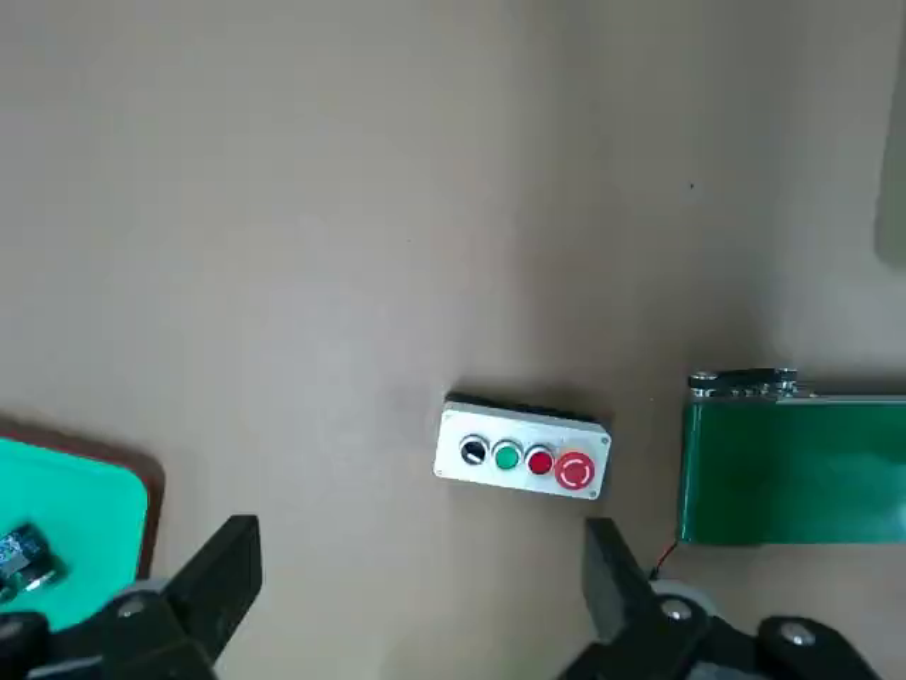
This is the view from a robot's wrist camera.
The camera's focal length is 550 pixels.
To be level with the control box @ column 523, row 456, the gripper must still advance 37.8 cm.
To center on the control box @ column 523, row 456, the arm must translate right.
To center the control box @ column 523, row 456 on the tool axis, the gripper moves 6.9 cm right and 10.5 cm down.
